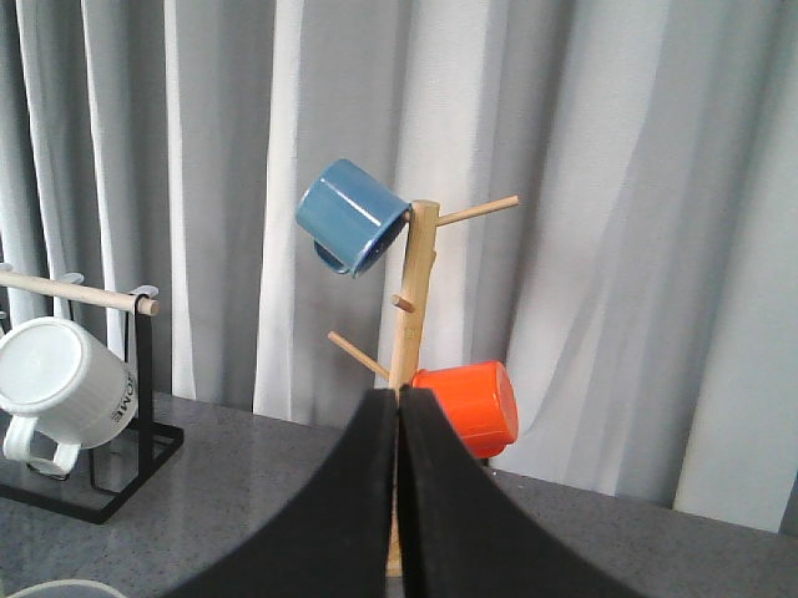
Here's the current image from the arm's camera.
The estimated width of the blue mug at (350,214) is 7.4 cm.
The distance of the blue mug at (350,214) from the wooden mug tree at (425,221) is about 5.6 cm.
